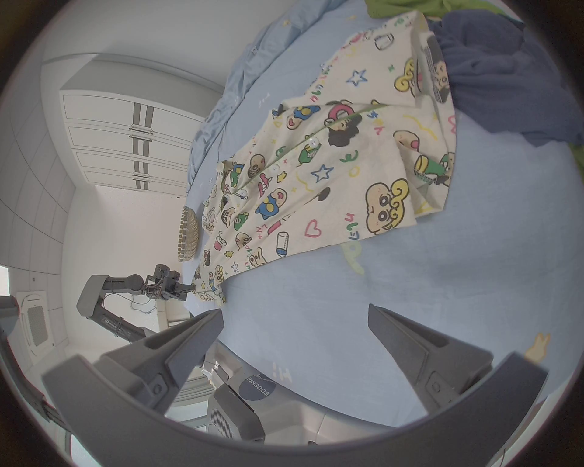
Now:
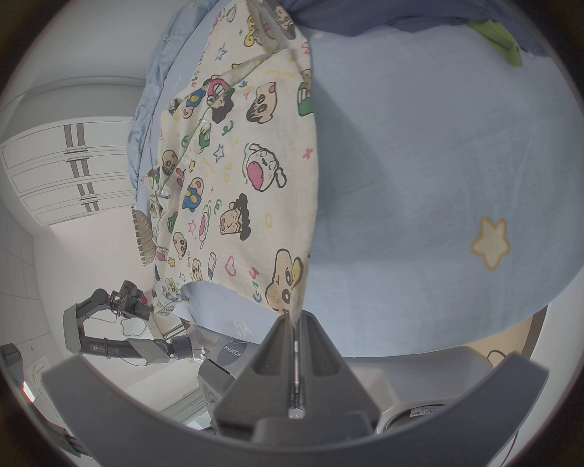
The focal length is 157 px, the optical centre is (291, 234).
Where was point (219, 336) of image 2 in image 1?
[242, 363]
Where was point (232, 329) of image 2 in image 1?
[267, 367]
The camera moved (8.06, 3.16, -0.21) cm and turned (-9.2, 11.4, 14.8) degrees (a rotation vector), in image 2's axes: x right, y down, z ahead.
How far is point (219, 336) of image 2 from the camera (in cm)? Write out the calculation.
In image 1: (242, 363)
Lens distortion: too large to triangulate
Estimated depth ≈ 33.5 cm
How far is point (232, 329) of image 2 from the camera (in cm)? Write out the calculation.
In image 1: (267, 367)
Lens distortion: too large to triangulate
Estimated depth ≈ 27.2 cm
